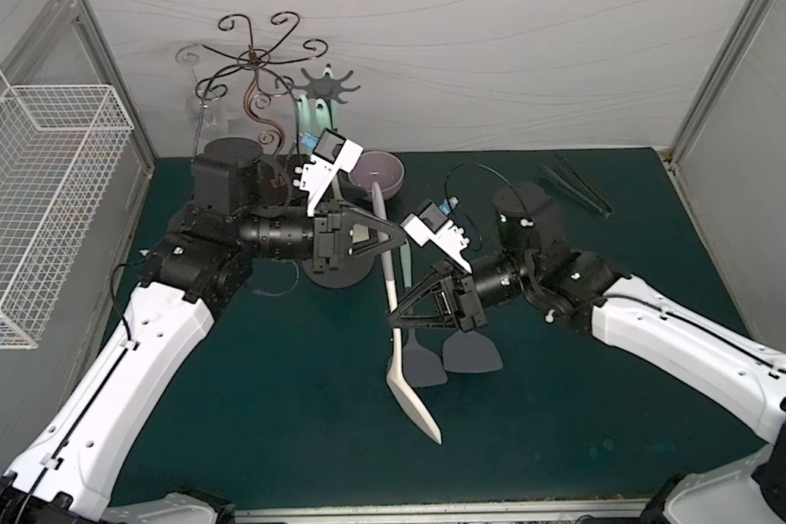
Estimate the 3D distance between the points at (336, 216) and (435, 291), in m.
0.144
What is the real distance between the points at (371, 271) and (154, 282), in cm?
57.6
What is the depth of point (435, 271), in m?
0.652
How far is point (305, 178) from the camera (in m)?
0.592
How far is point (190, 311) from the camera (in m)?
0.481
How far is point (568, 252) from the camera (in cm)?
63.4
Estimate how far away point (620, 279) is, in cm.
57.2
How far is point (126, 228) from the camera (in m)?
1.168
